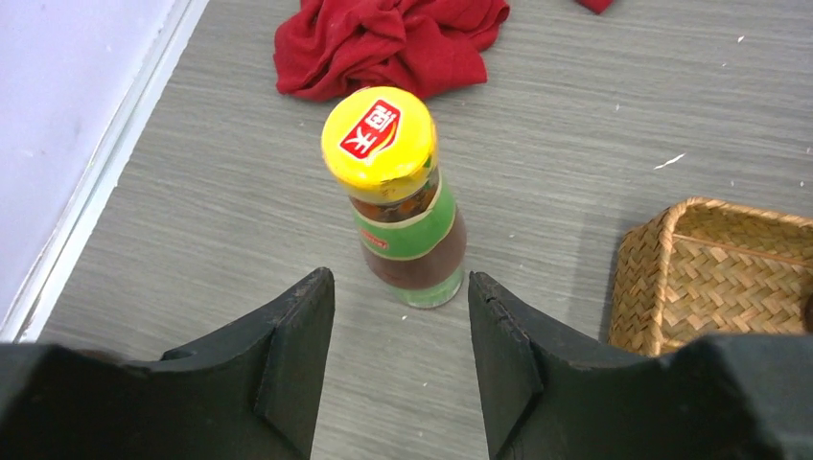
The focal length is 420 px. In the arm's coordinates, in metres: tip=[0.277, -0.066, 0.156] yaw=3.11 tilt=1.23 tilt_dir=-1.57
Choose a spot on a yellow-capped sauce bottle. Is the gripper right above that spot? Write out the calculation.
Yellow-capped sauce bottle: pixel (403, 216)
Spot straight below the gripper: (421, 331)
Offset right in the picture ≈ 0.003 m
Offset up in the picture ≈ 0.018 m
Picture right, in the arm's axes = (cos(yaw), sin(yaw)) = (cos(3.11), sin(3.11)) = (-1.000, 0.032)
Picture up, in the arm's axes = (-sin(yaw), cos(yaw)) = (-0.032, -1.000)
Move = offset right × picture right + offset up × picture up = 0.003 × (-1.000, 0.032) + 0.018 × (-0.032, -1.000) = (-0.004, -0.018) m
Target = tip + move = (0.277, -0.066) + (-0.004, -0.018) = (0.273, -0.084) m
Distance to move = √((-0.004)² + (-0.018)²) = 0.018 m
Lined up (within 0.02 m)? 0.018 < 0.02, so yes
